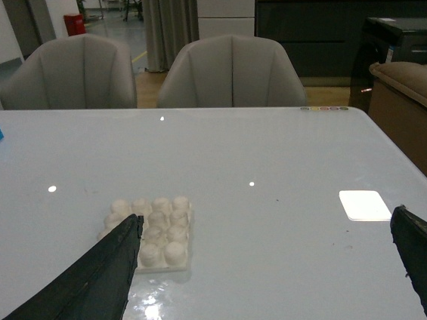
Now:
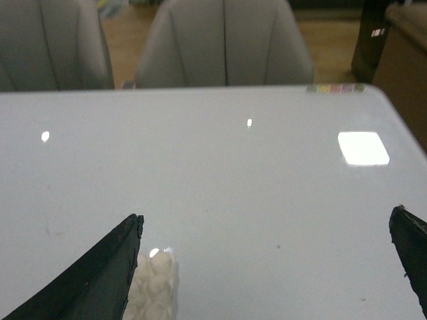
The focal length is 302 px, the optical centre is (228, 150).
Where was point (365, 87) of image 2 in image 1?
[349, 107]
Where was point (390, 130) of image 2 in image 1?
[370, 133]
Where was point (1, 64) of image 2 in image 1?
[43, 94]
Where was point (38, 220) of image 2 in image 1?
[78, 182]
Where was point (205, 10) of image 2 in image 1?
[216, 52]
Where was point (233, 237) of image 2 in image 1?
[239, 194]
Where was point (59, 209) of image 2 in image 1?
[95, 177]
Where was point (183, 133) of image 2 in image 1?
[197, 134]
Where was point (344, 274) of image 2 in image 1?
[331, 216]
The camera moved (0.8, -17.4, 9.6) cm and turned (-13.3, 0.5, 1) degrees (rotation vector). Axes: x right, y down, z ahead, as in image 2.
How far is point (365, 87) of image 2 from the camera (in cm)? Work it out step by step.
Same point in image 1: (349, 107)
Lens distortion: small
Corrected for the turn = (349, 107) rotated by (13.3, -0.5, -1) degrees = (352, 30)
Disparity in y = 30 - 87 = -57 px
Pixels from centre = 30 - 150 = -120 px
Depth = (focal length × move down - pixels from centre × move ahead) / disparity = (302 × (-17.4) - (-120) × 9.6) / (-57) = (-5254.8 - (-1152)) / (-57) = -4102.8 / (-57) = 72.0 cm
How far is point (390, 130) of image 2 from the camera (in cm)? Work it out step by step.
Same point in image 1: (370, 133)
Lens distortion: small
Corrected for the turn = (370, 133) rotated by (13.3, -0.5, -1) degrees = (372, 58)
Disparity in y = 58 - 130 = -72 px
Pixels from centre = 58 - 150 = -92 px
Depth = (focal length × move down - pixels from centre × move ahead) / disparity = (302 × (-17.4) - (-92) × 9.6) / (-72) = (-5254.8 - (-883.2)) / (-72) = -4371.6 / (-72) = 60.7 cm
